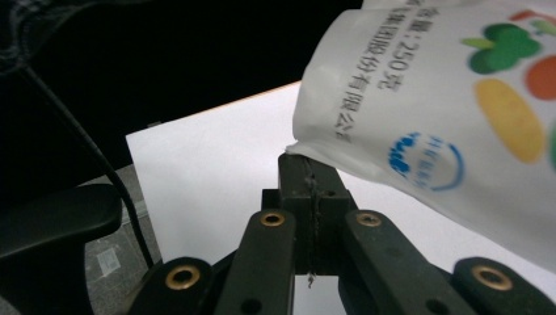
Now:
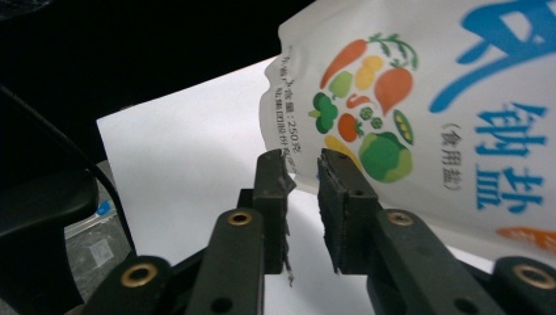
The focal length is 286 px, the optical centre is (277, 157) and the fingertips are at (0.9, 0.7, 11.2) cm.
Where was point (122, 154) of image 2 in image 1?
[151, 171]
